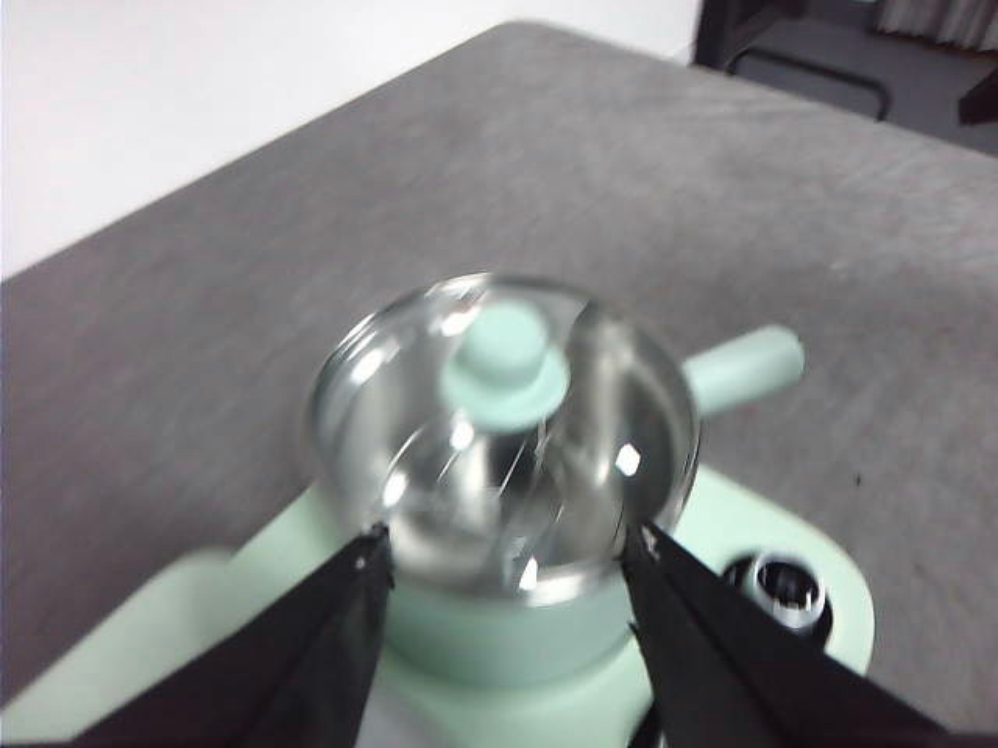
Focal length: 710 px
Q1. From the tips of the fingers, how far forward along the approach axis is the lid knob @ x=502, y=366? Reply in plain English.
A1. Projected onto the approach axis, the distance from the fingertips to the lid knob @ x=502, y=366 comes to 14.0 cm.

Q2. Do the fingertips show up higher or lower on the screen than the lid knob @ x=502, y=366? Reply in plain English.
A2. In the image, the fingertips appear lower than the lid knob @ x=502, y=366.

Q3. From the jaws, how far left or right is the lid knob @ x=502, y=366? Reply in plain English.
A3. The TCP must translate sideways to align with the lid knob @ x=502, y=366, by 0.4 cm left.

